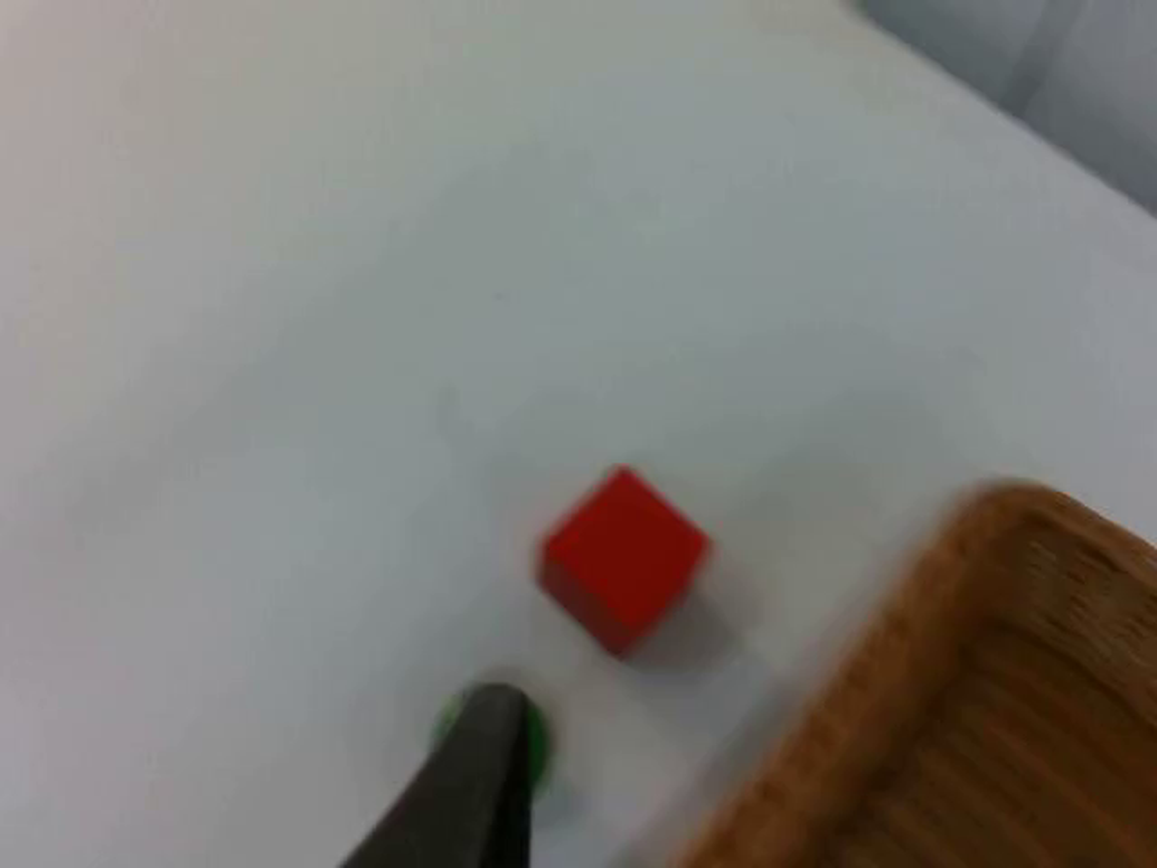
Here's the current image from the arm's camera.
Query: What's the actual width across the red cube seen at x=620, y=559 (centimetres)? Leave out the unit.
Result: 6.0
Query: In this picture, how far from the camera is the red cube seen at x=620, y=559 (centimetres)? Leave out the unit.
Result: 41.0
